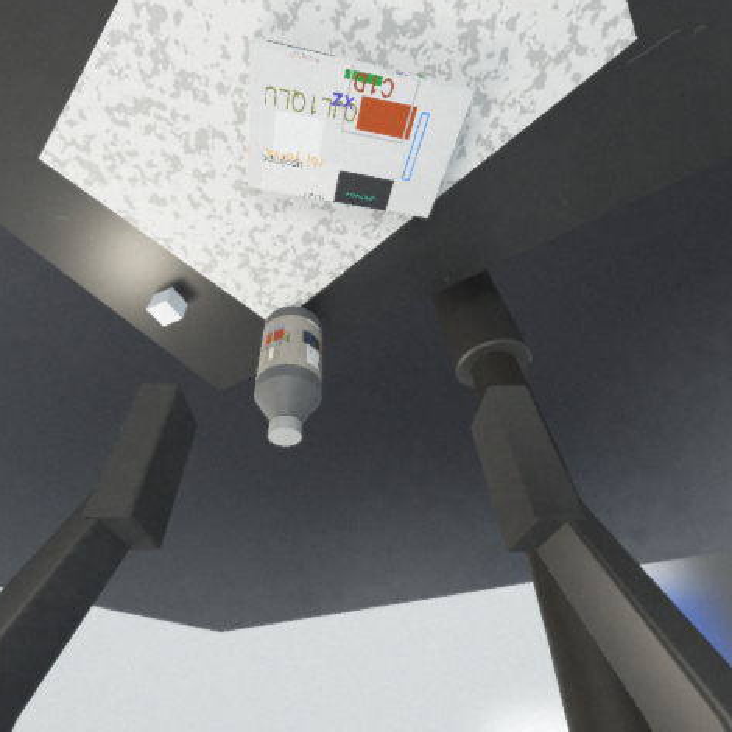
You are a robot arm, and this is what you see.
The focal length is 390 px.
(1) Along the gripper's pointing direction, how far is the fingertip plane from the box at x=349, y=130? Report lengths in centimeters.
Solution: I'd say 24.8 centimeters.
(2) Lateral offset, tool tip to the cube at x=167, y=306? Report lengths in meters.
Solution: Estimate: 0.171 meters left.
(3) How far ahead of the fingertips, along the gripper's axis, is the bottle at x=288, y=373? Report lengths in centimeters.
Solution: I'd say 17.4 centimeters.
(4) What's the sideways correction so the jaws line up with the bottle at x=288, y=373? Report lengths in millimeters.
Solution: 43 millimeters left, more or less.
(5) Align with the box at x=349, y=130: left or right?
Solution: right
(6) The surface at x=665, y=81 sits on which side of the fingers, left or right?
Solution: right
